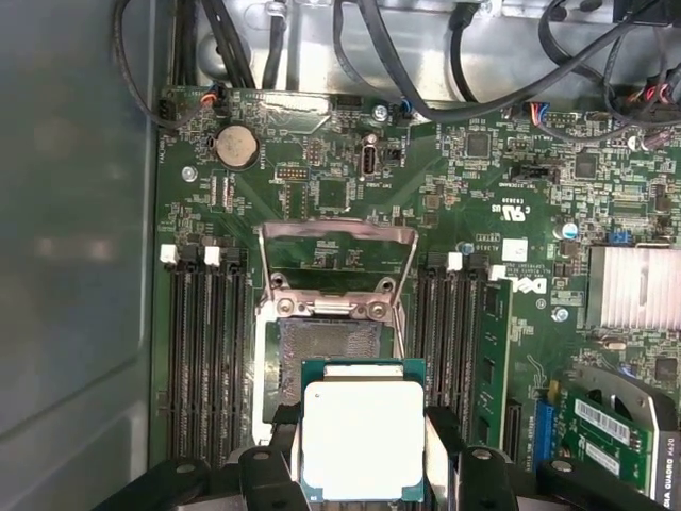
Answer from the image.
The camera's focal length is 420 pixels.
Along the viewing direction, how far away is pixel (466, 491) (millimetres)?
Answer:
88 millimetres
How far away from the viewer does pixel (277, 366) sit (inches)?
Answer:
9 inches
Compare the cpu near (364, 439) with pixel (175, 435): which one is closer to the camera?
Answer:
the cpu near (364, 439)
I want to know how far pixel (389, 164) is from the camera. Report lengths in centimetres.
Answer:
22 centimetres
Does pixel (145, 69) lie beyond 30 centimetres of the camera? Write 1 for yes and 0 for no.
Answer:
0
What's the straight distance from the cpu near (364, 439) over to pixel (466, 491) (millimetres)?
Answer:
58 millimetres
